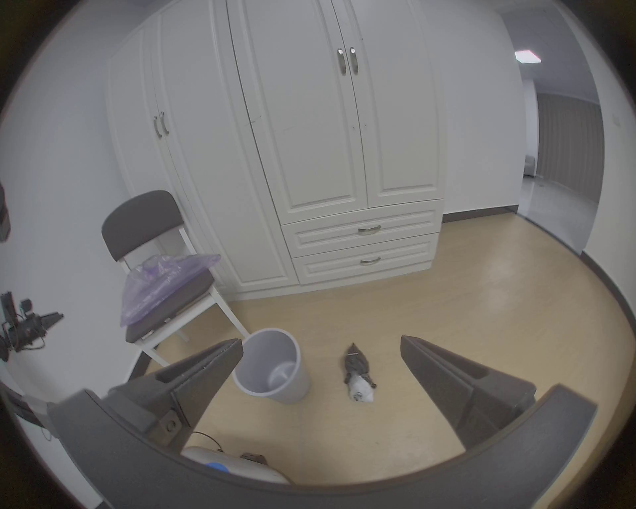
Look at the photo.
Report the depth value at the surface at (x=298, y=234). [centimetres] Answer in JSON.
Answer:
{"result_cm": 78.4}
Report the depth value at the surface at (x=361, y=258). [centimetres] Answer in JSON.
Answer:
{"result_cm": 86.9}
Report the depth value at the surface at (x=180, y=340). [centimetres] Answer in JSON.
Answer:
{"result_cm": 81.5}
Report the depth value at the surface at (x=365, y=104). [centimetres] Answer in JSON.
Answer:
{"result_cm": 49.5}
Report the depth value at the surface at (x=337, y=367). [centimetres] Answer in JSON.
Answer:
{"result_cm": 61.2}
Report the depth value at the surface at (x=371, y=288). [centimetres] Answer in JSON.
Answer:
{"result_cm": 93.5}
